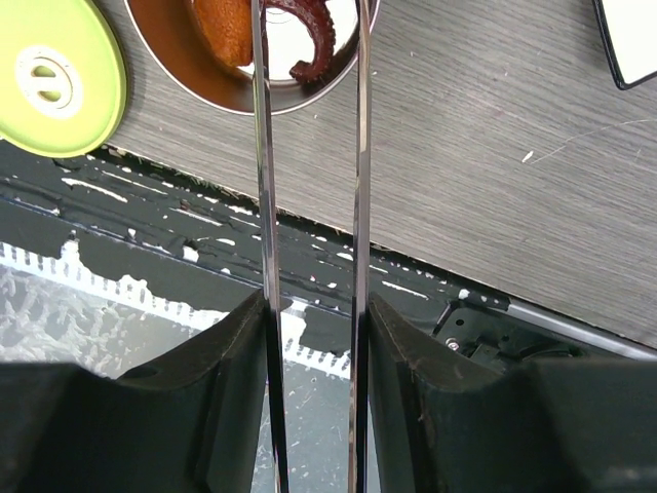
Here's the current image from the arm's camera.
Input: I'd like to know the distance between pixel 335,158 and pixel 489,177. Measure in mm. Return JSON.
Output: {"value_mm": 102}
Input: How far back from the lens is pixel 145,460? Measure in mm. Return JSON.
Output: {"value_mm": 51}
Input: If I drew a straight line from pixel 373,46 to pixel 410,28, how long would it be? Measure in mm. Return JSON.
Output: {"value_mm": 23}
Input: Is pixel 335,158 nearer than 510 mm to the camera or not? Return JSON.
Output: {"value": true}
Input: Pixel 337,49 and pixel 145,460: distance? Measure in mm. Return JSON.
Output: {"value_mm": 227}
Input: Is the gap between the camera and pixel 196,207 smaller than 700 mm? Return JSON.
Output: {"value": true}
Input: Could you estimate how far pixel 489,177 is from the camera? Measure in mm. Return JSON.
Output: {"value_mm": 265}
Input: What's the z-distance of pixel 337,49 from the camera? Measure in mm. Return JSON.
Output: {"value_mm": 227}
